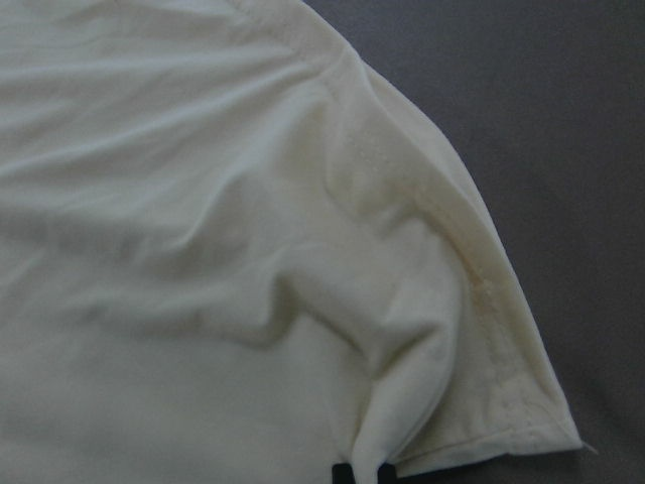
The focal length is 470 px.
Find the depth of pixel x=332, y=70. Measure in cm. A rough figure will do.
Approx. 20 centimetres.
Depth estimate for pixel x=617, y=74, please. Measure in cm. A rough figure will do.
Approx. 18 centimetres.
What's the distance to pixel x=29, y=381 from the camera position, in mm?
Approx. 179 millimetres.
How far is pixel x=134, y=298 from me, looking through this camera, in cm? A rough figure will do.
Approx. 18 centimetres.
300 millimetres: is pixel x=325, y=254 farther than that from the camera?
No.
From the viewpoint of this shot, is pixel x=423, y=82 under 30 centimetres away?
Yes.
